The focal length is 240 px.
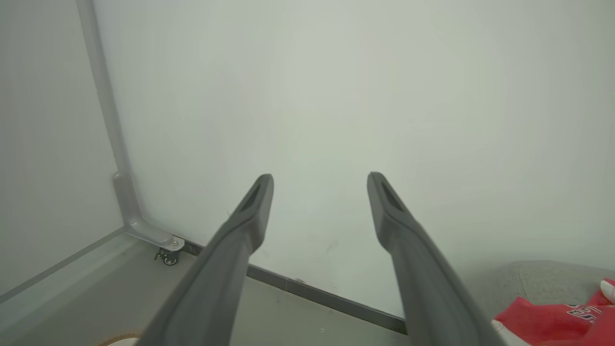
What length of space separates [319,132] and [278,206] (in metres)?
0.166

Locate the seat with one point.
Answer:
(533, 273)

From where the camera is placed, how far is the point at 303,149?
0.432 metres

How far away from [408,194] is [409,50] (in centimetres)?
21.3

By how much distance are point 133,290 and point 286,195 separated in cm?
49.6

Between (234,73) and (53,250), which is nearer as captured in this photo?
(234,73)

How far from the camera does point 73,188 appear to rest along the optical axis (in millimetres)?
558

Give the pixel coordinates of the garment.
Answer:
[553,321]

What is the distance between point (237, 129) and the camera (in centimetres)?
44.8

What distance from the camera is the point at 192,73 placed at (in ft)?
1.424

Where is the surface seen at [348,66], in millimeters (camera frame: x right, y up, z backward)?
(60, 190, -360)

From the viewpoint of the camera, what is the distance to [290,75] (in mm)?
395

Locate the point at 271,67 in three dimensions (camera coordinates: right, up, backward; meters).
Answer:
(-0.063, 0.207, -0.399)

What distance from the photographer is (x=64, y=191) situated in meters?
0.559

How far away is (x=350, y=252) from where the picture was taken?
469 mm

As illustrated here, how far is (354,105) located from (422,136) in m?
0.113

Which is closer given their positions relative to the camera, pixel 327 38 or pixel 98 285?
pixel 327 38

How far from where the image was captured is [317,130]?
41.4 cm
